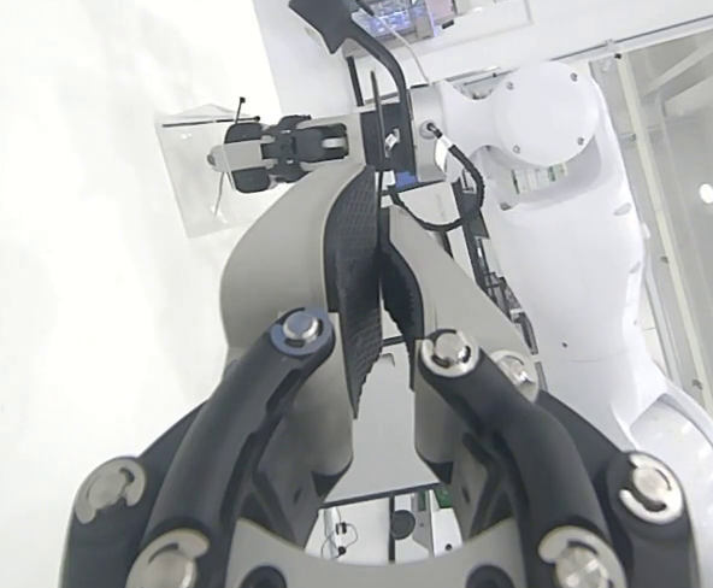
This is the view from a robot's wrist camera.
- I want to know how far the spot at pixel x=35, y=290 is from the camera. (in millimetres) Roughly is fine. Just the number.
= 257
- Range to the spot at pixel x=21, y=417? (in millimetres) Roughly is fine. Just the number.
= 241
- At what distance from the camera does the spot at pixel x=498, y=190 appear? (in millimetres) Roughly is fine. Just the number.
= 401
